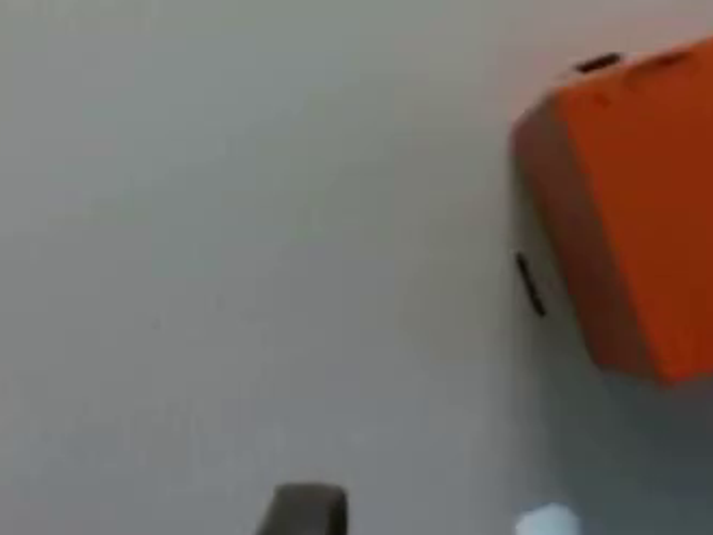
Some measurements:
Depth reading at the point at [694, 154], in mm? A rough figure will do. Format: JSON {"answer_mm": 220}
depth from camera for the point at [434, 412]
Measure in mm. A rough figure will do. Format: JSON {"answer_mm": 268}
Give me the range from the camera to the point at [651, 3]. Measure in mm. A rough figure will do. Format: JSON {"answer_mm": 277}
